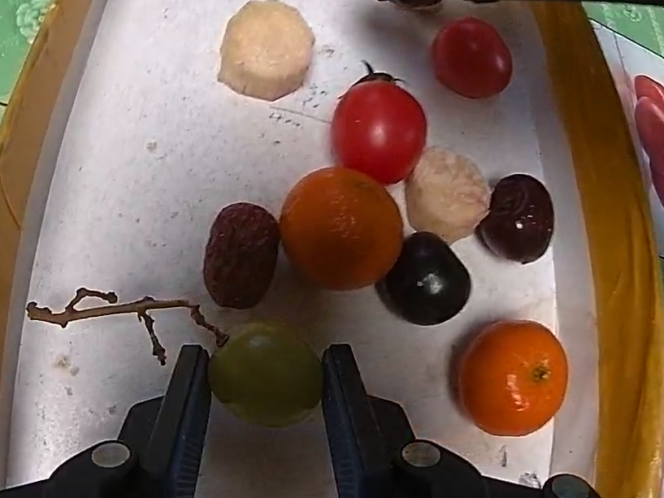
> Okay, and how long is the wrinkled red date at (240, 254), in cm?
Somewhere around 3.0 cm.
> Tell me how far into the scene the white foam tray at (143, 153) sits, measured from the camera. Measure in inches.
It's about 6.1 in away.
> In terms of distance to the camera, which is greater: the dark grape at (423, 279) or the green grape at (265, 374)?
Probably the dark grape.
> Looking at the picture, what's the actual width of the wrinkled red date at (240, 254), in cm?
2.0 cm
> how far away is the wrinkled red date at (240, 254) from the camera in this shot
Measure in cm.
About 13.4 cm.
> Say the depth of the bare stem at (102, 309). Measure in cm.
Its depth is about 14.0 cm.
